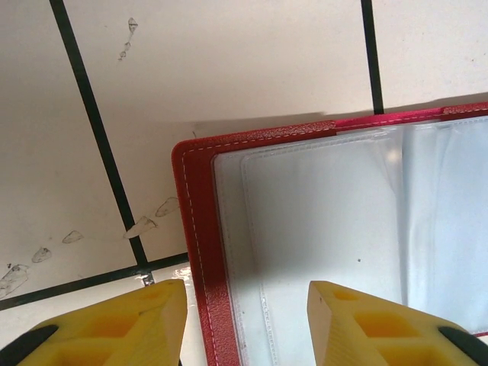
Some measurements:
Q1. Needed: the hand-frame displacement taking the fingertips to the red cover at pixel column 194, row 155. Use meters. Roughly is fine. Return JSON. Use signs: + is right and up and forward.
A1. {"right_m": -0.02, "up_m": 0.04, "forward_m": 0.02}

